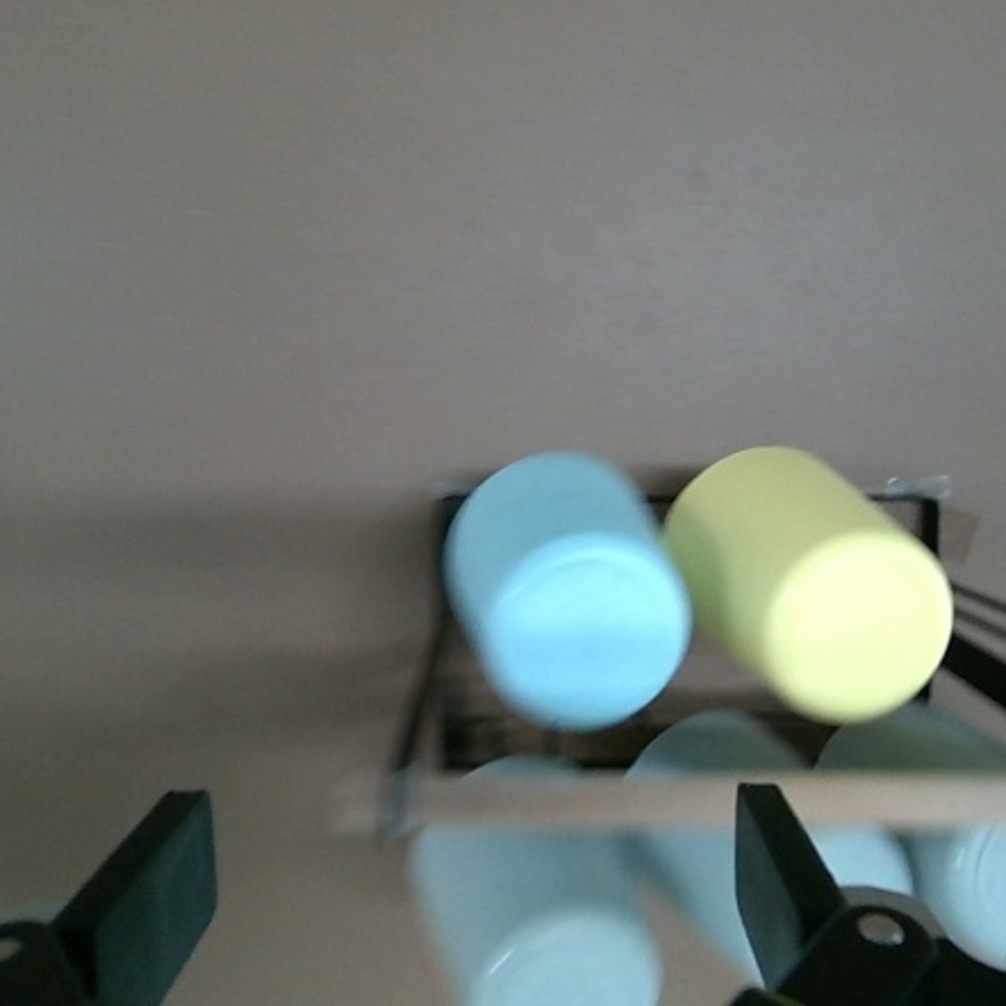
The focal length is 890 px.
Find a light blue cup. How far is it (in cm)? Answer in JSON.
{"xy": [570, 602], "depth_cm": 23.9}
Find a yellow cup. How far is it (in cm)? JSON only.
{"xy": [813, 586], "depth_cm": 23.9}
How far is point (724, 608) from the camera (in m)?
0.263
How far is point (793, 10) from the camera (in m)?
0.383
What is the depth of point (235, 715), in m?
0.407
